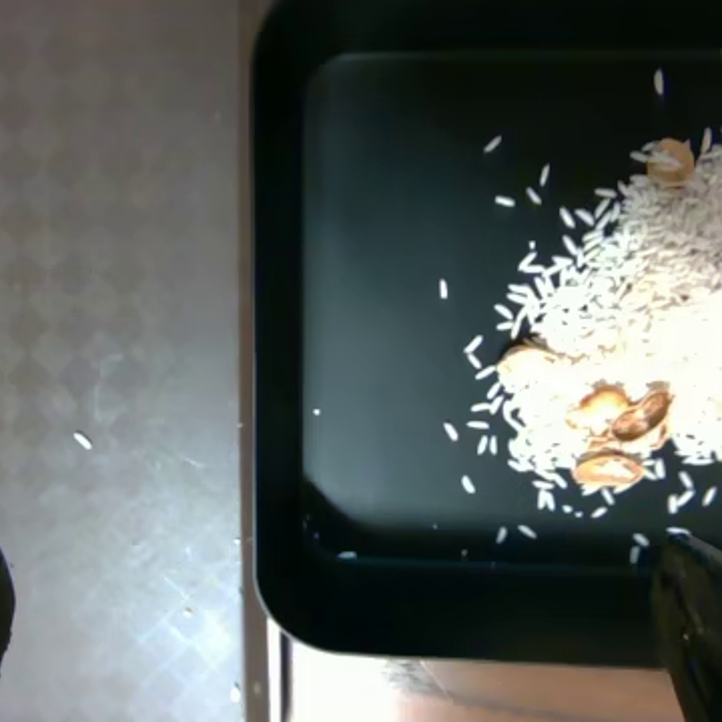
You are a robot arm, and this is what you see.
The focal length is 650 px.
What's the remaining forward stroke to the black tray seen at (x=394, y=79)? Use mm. 147 mm.
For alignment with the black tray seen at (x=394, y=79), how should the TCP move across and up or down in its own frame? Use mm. 22 mm to the right, then 66 mm up.
